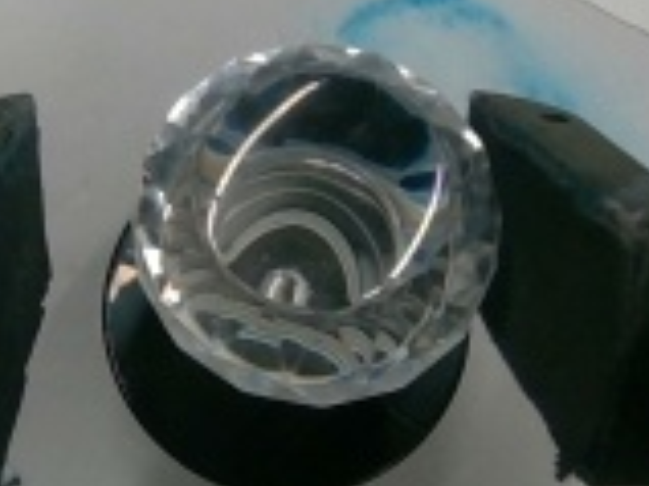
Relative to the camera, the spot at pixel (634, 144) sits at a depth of 16.3 cm.
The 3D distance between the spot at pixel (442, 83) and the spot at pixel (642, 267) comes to 8.9 cm.
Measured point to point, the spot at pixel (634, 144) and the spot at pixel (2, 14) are 11.6 cm apart.
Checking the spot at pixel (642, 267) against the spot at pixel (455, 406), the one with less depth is the spot at pixel (642, 267).
